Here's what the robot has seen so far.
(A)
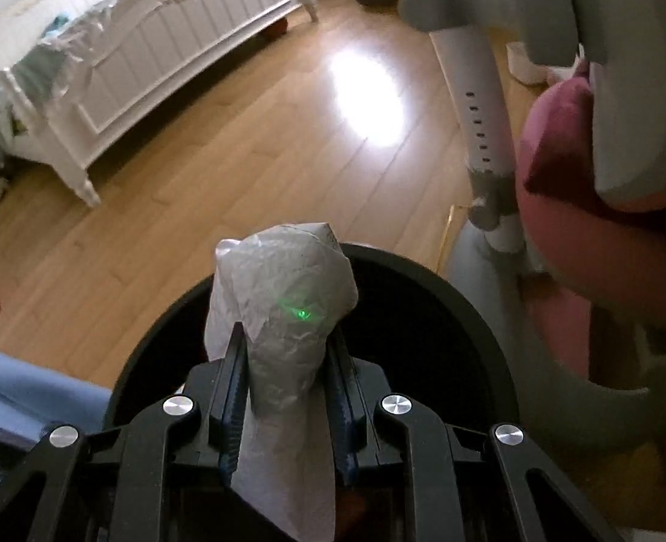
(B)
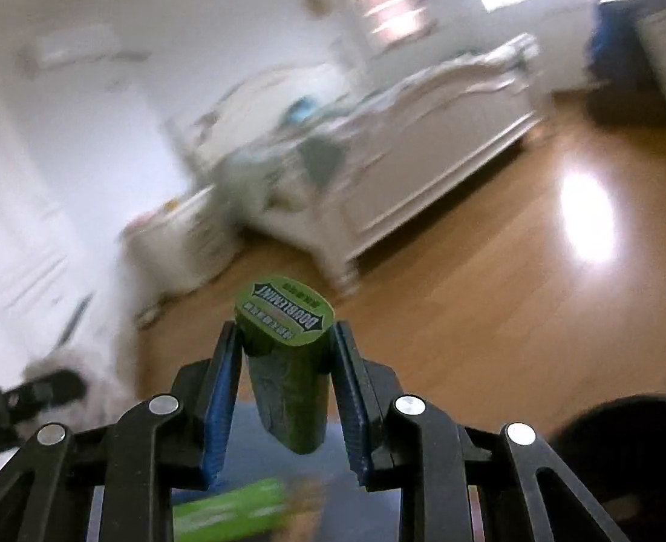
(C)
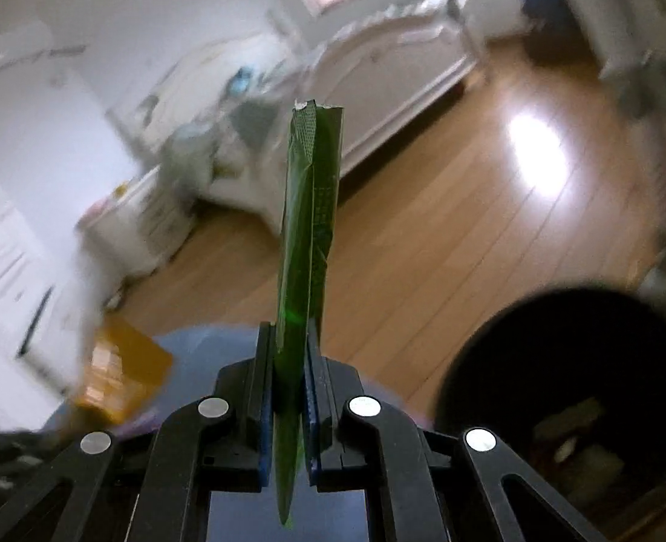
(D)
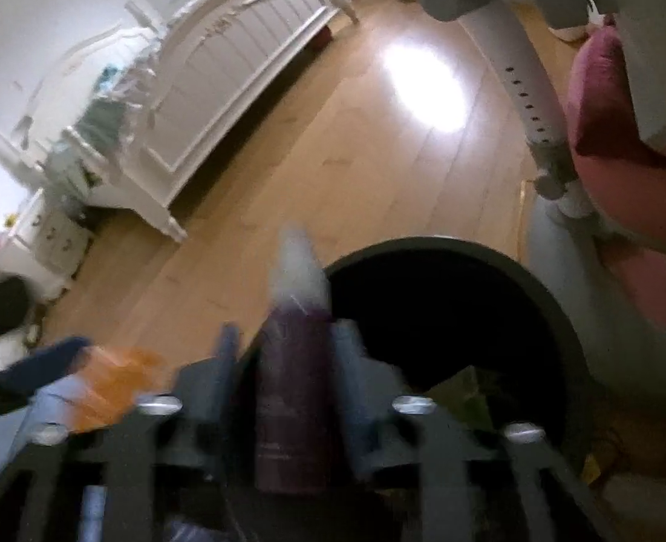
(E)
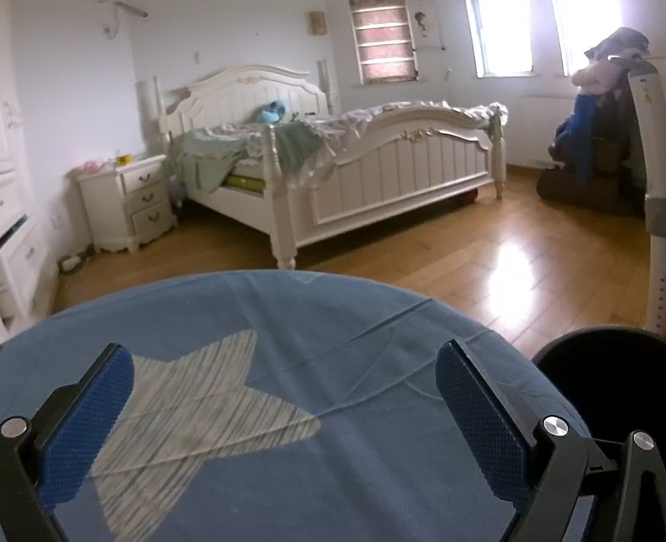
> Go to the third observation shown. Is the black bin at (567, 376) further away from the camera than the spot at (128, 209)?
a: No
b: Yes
a
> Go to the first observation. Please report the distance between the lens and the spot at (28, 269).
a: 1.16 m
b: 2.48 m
a
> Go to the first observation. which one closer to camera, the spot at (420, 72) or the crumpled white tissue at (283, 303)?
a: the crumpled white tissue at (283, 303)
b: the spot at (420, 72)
a
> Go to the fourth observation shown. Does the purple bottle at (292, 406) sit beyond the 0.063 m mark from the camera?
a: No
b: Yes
b
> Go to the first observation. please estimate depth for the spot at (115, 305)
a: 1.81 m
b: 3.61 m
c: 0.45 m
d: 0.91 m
d
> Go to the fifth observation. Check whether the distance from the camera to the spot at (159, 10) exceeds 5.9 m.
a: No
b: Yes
a
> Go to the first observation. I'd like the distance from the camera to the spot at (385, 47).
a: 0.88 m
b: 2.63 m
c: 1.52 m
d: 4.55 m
c
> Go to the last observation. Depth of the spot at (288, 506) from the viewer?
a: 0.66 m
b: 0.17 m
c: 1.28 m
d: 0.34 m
b
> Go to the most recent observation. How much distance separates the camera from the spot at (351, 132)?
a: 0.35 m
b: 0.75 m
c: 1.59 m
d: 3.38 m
c
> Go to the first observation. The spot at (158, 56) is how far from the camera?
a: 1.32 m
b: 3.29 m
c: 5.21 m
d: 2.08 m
a
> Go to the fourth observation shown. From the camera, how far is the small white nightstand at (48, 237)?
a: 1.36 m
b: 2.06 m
b
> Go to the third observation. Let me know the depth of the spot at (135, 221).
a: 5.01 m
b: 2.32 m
b
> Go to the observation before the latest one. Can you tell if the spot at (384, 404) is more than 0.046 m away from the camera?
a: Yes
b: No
a
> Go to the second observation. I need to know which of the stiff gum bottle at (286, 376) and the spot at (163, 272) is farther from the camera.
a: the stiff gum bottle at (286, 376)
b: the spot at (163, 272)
b
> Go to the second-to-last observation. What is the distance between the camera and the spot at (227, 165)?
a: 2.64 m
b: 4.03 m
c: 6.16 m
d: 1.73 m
d
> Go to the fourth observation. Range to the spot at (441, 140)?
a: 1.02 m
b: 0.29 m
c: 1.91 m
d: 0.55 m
a
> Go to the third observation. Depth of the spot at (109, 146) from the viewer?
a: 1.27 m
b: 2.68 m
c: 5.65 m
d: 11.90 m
b
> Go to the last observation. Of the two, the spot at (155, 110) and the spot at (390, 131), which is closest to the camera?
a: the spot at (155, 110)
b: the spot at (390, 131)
b
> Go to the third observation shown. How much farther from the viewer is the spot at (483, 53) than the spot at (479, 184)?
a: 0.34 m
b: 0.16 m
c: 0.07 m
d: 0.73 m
d
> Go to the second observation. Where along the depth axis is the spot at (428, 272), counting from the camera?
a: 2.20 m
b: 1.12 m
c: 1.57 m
c
